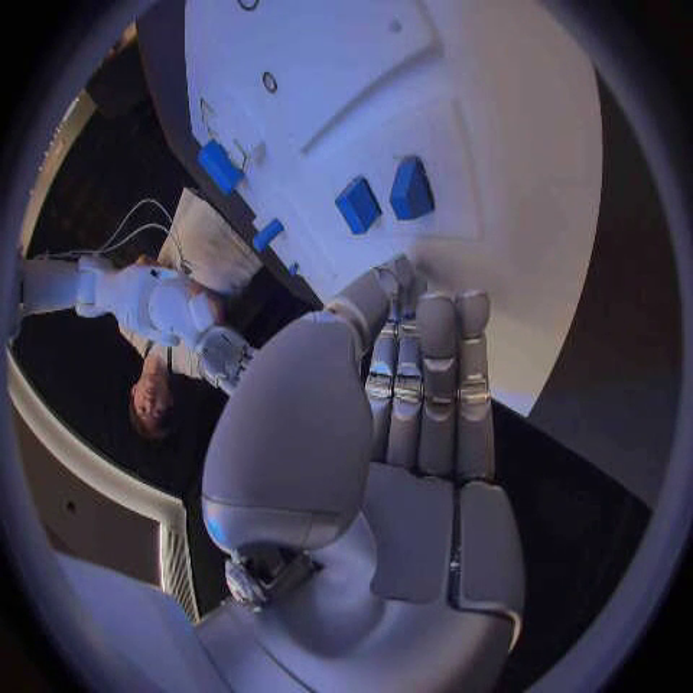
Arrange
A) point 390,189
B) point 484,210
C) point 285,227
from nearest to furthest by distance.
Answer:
point 484,210
point 390,189
point 285,227

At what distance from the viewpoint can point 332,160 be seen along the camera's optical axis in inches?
3.75

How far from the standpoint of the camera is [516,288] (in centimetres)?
7.4

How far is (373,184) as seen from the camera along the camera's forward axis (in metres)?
0.089

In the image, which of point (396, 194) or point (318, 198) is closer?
point (396, 194)

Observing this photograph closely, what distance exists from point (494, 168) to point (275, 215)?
236 mm

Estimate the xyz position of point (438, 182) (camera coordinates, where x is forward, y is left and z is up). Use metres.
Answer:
(0.066, -0.038, 0.056)

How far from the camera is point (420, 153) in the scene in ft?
0.204

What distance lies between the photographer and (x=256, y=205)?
0.763ft

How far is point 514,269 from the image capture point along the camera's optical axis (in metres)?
0.069

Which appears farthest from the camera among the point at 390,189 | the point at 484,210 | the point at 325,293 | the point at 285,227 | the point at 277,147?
the point at 325,293

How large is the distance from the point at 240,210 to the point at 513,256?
0.458 meters

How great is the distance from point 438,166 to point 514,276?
0.055m

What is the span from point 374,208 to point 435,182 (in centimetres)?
3.7

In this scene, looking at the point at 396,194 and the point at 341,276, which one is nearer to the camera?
the point at 396,194

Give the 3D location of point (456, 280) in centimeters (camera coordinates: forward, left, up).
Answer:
(10.2, -6.5, 3.1)

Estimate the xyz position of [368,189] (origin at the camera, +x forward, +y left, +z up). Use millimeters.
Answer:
(92, -11, 67)

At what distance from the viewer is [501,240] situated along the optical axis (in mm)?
65

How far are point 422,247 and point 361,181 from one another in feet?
0.148

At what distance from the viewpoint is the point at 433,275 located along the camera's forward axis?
0.113 metres

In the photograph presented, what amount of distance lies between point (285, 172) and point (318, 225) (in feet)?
0.162

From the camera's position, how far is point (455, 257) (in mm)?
91

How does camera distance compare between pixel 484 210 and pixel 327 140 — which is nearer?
pixel 484 210
